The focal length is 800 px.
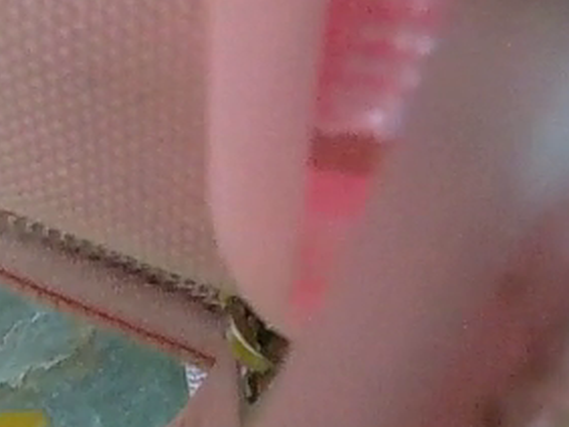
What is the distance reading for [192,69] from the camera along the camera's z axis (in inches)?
2.74

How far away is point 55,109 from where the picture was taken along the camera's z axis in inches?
2.91

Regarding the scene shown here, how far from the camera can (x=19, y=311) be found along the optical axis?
11.6cm

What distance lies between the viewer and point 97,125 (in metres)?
0.075

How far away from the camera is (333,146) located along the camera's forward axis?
0.229ft

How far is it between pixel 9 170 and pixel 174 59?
2.4 centimetres

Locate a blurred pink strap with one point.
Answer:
(414,319)

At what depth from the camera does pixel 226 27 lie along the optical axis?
6.6cm

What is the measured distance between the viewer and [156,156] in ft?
0.252

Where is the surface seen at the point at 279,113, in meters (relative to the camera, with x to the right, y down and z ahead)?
(-0.001, -0.009, 0.069)

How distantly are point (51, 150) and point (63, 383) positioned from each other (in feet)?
0.174

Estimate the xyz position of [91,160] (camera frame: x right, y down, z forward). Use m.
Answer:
(-0.019, -0.005, 0.078)

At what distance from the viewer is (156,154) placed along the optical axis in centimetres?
7.7
